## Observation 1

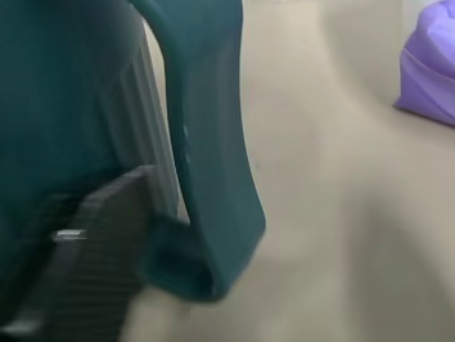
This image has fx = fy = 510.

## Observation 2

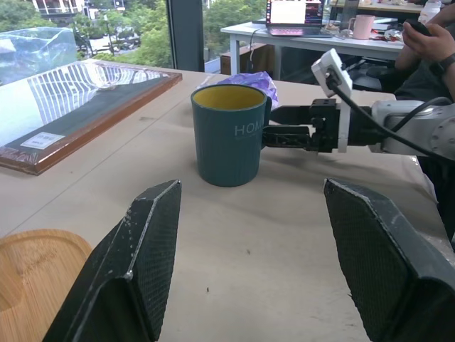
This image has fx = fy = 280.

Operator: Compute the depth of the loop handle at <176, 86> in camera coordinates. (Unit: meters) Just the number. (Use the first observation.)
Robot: 0.076
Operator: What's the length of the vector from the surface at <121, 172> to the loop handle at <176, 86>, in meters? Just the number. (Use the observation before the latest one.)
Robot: 0.023
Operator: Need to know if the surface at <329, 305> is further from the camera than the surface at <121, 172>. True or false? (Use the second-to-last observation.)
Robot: True
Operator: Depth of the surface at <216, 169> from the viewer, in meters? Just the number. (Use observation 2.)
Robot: 0.310
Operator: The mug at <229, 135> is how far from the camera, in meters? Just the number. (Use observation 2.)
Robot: 0.288
